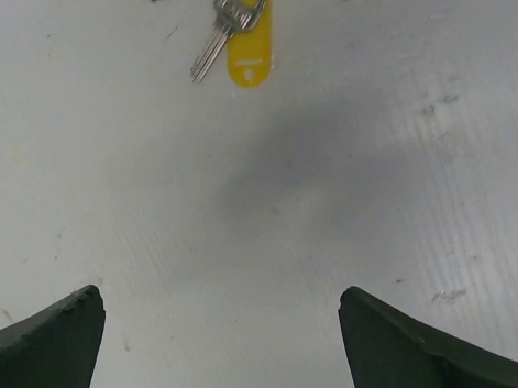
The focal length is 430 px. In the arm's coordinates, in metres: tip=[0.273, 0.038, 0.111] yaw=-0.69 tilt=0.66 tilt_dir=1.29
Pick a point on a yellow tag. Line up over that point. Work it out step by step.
Yellow tag: pixel (250, 50)
Spot straight below the gripper: (273, 232)
Gap right in the picture ~ -0.015 m
Gap up in the picture ~ 0.093 m
Picture right, in the arm's axes = (cos(yaw), sin(yaw)) = (cos(-0.69), sin(-0.69)) = (0.771, -0.637)
Picture up, in the arm's axes = (-sin(yaw), cos(yaw)) = (0.637, 0.771)
Move = gap right * picture right + gap up * picture up = -0.015 * (0.771, -0.637) + 0.093 * (0.637, 0.771) = (0.048, 0.081) m
Target = tip + move = (0.273, 0.038) + (0.048, 0.081) = (0.321, 0.119) m
Distance to move = sqrt(0.048**2 + 0.081**2) = 0.094 m
Already lined up (within 0.02 m)? 0.094 >= 0.02, so no
